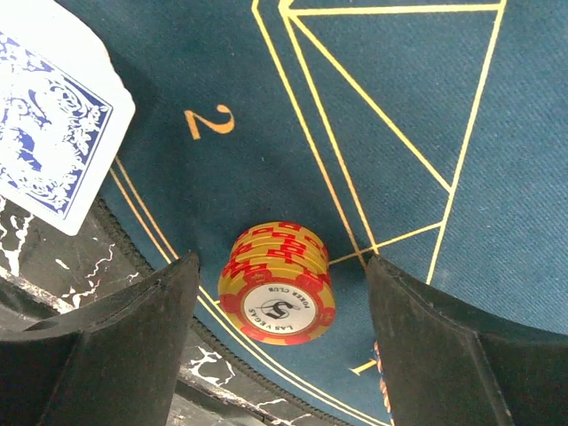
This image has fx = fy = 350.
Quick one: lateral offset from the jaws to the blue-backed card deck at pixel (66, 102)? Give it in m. left by 0.060 meters
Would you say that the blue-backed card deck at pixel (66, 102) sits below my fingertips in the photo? no
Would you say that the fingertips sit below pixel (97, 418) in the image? no
